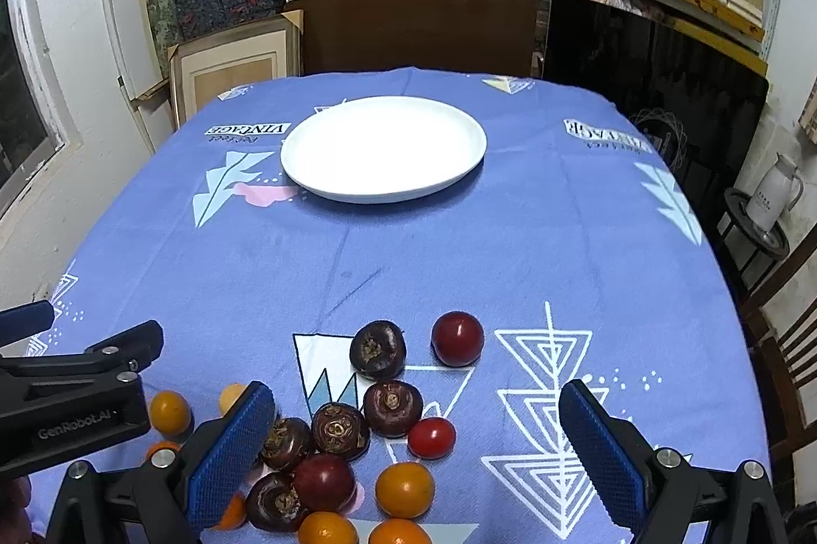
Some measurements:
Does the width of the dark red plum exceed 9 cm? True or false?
False
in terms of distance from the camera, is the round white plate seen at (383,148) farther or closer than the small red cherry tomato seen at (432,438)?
Farther
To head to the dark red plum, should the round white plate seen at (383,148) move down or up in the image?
Down
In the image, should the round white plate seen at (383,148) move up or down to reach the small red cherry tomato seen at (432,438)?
Down
